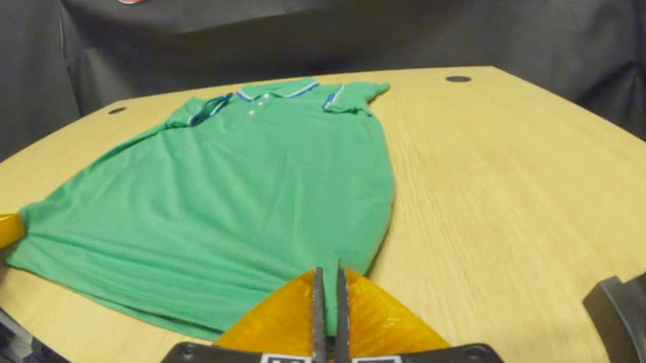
The spot at (434, 82) appears at a camera distance of 56.5 cm.
The spot at (178, 328) appears at a camera distance of 15.7 cm.
The spot at (535, 133) appears at a camera distance of 31.0 cm.
The spot at (512, 155) appears at a camera distance of 27.9 cm.
The spot at (239, 108) appears at a camera distance of 54.0 cm.
